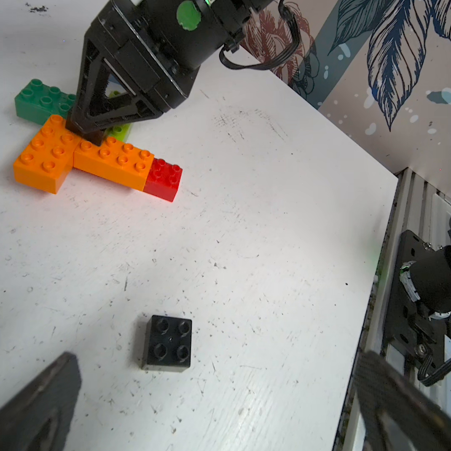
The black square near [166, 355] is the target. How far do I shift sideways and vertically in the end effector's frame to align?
3.5 cm left, 9.1 cm down
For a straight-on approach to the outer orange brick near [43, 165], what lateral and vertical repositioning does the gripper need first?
13.5 cm left, 1.3 cm up
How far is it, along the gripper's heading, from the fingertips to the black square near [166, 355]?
7.0 cm
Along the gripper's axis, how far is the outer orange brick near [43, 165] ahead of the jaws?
14.6 cm
